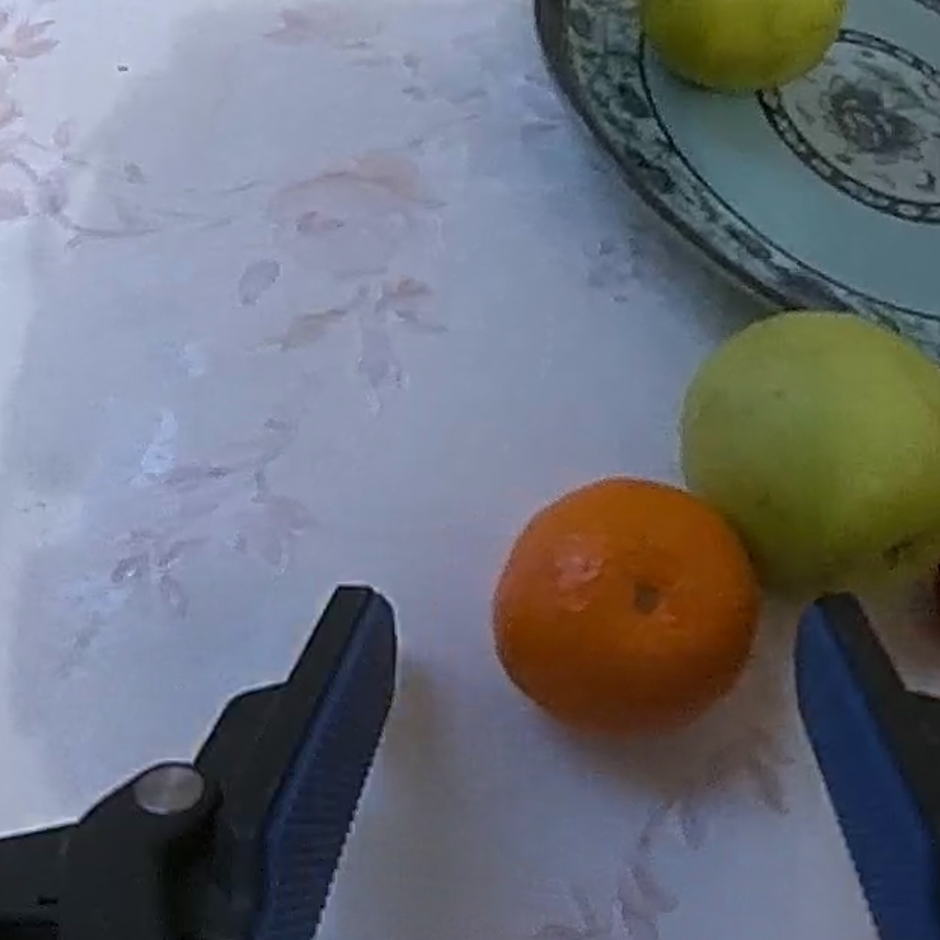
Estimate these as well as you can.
In this image, is the orange located at column 623, row 597 narrower than 2 cm? True or false?
False.
How much distance separates the camera from the pale floral cloth? Answer in a sentence.
In this image, the depth of the pale floral cloth is roughly 15.6 cm.
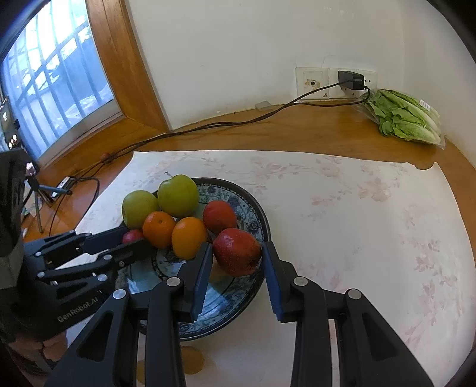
In this image, is the red fruit located at column 237, row 250 narrower than 2 cm? True or false?
False.
How much distance separates the camera from the red fruit located at column 237, row 250? Answer in a sentence.
In this image, the depth of the red fruit located at column 237, row 250 is roughly 11.1 cm.
